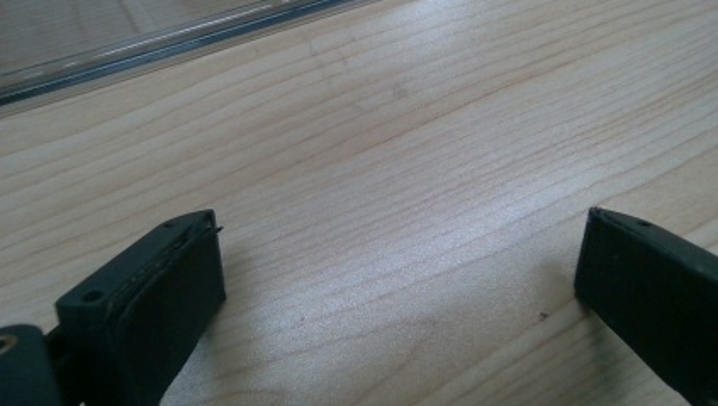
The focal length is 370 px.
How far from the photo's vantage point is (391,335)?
92 mm

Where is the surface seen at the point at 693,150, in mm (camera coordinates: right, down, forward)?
(105, -17, 115)

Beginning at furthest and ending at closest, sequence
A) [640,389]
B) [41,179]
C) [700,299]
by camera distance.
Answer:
[41,179]
[640,389]
[700,299]

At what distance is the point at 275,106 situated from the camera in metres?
0.124

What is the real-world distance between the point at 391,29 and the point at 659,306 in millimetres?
120

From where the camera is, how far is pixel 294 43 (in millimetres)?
137

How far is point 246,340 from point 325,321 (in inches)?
0.79

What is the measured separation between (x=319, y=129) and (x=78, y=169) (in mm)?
76

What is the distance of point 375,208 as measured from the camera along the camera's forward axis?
0.107 m

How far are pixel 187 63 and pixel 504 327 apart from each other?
135 mm

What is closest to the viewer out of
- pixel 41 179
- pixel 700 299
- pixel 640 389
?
pixel 700 299

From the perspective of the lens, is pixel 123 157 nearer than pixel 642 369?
No

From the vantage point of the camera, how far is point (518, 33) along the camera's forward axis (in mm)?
138

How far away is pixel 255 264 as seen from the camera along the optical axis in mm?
100

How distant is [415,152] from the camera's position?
0.116 meters

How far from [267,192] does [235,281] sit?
0.027 meters

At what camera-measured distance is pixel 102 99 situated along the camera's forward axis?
12.6 cm

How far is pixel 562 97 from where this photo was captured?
0.409ft

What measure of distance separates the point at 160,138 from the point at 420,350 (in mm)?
102

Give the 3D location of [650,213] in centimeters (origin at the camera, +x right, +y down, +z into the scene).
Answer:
(8.5, 0.3, 10.6)

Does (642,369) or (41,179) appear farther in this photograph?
(41,179)

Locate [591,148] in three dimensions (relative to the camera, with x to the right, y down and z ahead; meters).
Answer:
(0.074, -0.017, 0.116)

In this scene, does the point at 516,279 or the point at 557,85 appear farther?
the point at 557,85
